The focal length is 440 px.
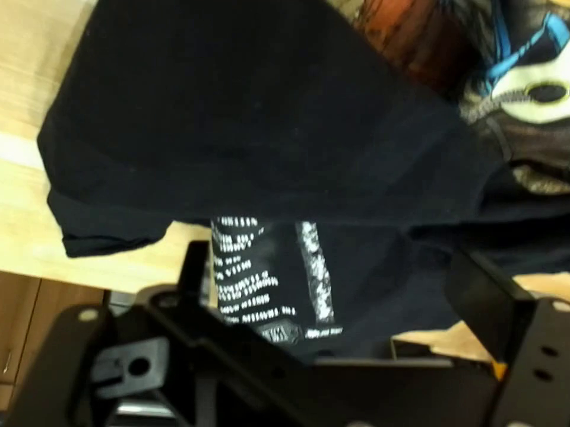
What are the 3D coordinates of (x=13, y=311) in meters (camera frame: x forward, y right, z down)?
(2.051, -1.338, 0.482)

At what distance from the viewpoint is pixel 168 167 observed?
0.182 meters

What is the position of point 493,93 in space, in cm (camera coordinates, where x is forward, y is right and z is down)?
(20.2, 9.2, -5.4)

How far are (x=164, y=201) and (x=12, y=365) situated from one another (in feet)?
7.300

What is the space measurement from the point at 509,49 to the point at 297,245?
161 mm

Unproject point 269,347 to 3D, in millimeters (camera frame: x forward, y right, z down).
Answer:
(90, -3, 28)

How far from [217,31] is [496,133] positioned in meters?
0.161

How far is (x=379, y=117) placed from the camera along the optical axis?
17.8 centimetres

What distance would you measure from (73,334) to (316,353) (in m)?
0.279

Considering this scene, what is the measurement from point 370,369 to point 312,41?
111mm

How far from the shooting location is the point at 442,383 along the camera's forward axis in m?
0.092

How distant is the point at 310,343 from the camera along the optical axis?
333mm

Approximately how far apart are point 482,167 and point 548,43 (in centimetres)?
6.1

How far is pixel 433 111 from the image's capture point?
18.7cm

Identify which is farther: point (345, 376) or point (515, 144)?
point (515, 144)

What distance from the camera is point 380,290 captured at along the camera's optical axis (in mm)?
312

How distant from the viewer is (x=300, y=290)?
305mm

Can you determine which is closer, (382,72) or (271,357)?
(271,357)

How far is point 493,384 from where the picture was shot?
0.294ft

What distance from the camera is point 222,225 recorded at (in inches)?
10.51

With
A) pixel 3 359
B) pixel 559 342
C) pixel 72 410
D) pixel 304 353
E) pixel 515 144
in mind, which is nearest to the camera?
pixel 72 410

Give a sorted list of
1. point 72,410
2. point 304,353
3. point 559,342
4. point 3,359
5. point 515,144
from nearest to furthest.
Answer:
point 72,410, point 559,342, point 515,144, point 304,353, point 3,359
